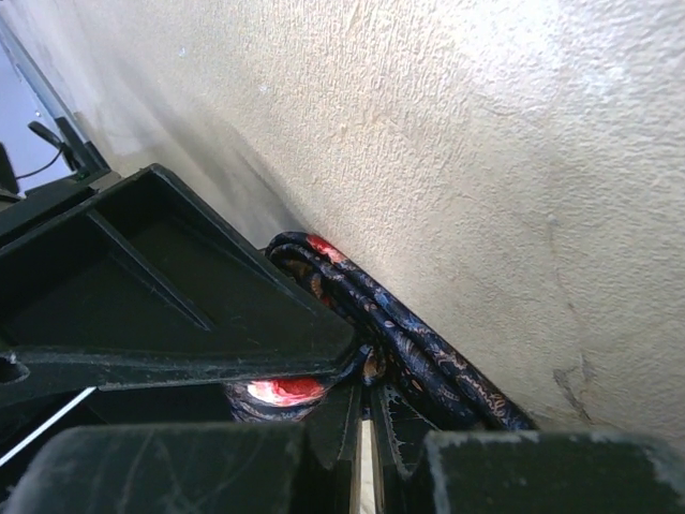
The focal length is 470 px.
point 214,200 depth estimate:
21.5 centimeters
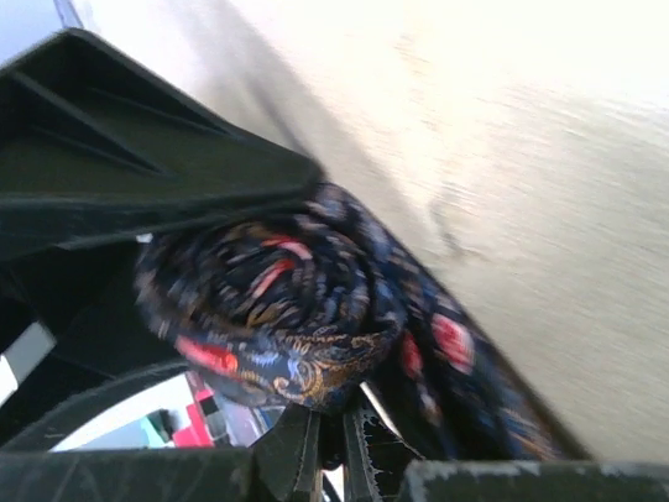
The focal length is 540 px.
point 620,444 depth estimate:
8.4 centimeters
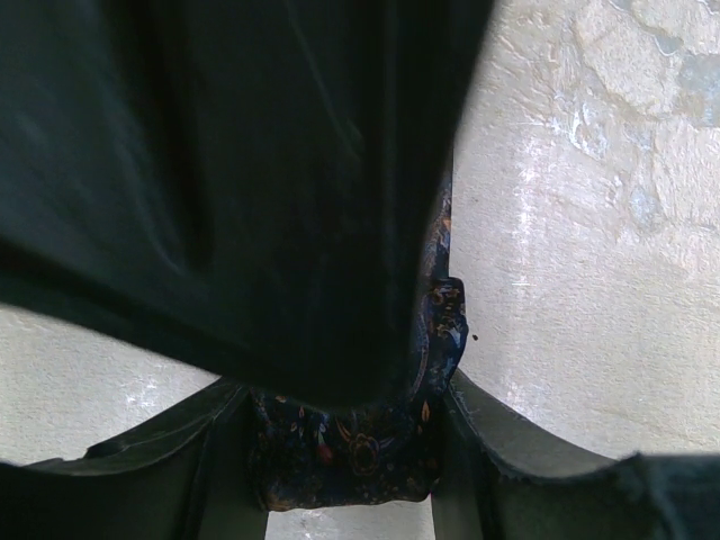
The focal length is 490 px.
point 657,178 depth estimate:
15.8 centimeters
